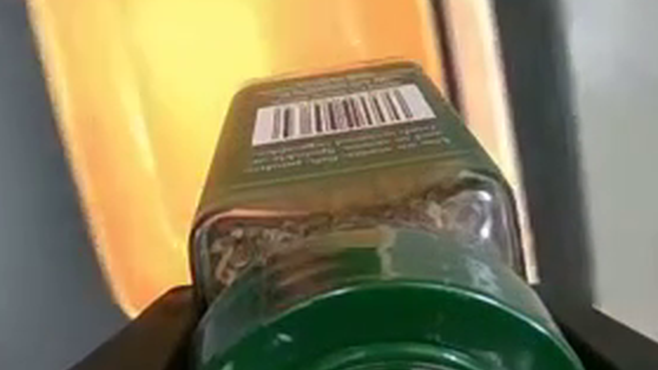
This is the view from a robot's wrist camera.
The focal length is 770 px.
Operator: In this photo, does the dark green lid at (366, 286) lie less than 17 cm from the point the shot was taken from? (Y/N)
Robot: Y
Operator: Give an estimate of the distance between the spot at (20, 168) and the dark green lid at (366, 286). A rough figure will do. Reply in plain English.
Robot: About 20 cm.
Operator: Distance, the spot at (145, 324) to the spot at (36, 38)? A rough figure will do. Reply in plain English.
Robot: About 18 cm apart.
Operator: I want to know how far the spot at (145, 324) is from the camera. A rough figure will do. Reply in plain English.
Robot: Close to 9 cm.
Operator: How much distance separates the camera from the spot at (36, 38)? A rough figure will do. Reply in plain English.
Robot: Estimated at 24 cm.
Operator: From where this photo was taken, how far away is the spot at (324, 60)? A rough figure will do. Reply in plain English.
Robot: Roughly 25 cm from the viewpoint.
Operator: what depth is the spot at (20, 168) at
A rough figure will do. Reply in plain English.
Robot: Maybe 25 cm.
